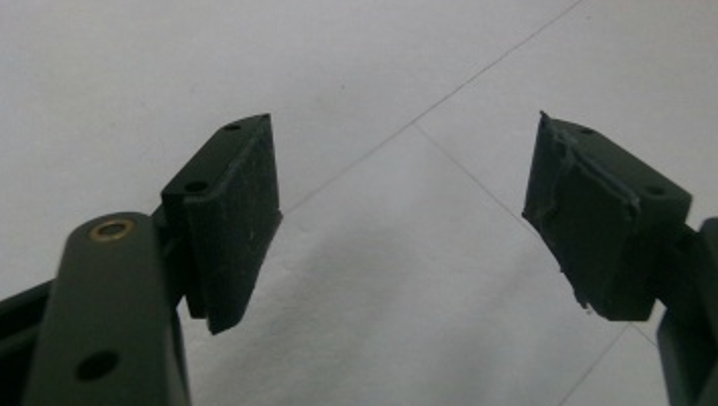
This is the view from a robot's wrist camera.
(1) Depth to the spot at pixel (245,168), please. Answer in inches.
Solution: 3 in
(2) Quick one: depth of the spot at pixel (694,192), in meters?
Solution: 0.14 m
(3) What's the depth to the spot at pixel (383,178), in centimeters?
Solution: 15 cm
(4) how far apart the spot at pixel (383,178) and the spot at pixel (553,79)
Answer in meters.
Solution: 0.08 m
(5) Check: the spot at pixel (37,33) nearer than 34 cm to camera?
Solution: Yes
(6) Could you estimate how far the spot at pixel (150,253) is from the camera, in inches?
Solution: 3 in
